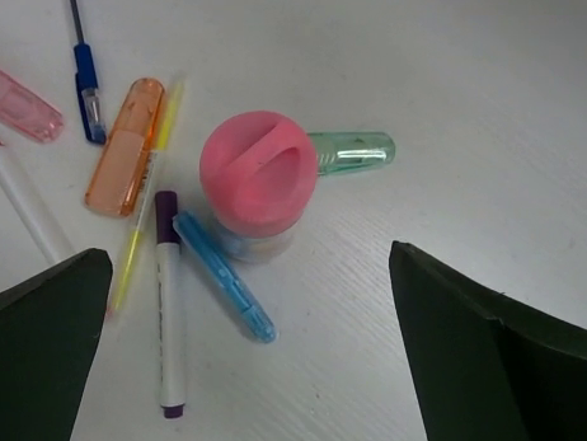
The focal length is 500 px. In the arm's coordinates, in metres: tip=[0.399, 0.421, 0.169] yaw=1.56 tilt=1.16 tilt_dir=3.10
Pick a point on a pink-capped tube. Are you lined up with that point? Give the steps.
Pink-capped tube: pixel (258, 178)
Spot straight below the gripper: (244, 293)
Gap right in the picture ≈ 0.004 m
Gap up in the picture ≈ 0.027 m
Picture right, in the arm's axes = (cos(yaw), sin(yaw)) = (cos(1.56), sin(1.56)) = (0.011, 1.000)
Picture up, in the arm's axes = (-sin(yaw), cos(yaw)) = (-1.000, 0.011)
Move = gap right × picture right + gap up × picture up = 0.004 × (0.011, 1.000) + 0.027 × (-1.000, 0.011) = (-0.027, 0.004) m
New position = tip + move = (0.399, 0.421) + (-0.027, 0.004) = (0.372, 0.425) m
Length of the move = √((-0.027)² + 0.004²) = 0.027 m
Lined up (within 0.02 m)? 0.027 ≥ 0.02, so no
